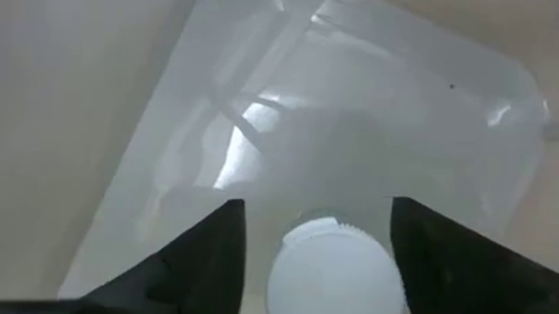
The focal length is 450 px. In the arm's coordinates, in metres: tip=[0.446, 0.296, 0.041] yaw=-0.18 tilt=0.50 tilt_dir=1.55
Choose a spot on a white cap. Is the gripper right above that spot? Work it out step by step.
White cap: at (336, 290)
Going straight down, the gripper lands at: (324, 219)
Offset right in the image ~ 0.002 m
Offset up in the image ~ -0.012 m
Image right, in the arm's axes = (cos(yaw), sin(yaw)) = (cos(-0.18), sin(-0.18)) = (0.984, -0.179)
Image up, in the arm's axes = (-sin(yaw), cos(yaw)) = (0.179, 0.984)
Move = offset right * image right + offset up * image up = 0.002 * (0.984, -0.179) + (-0.012) * (0.179, 0.984) = (0.000, -0.012) m
Target = tip + move = (0.446, 0.296) + (0.000, -0.012) = (0.446, 0.284) m
Distance to move = sqrt(0.000**2 + (-0.012)**2) = 0.012 m
Lined up (within 0.02 m)? 0.012 < 0.02, so yes
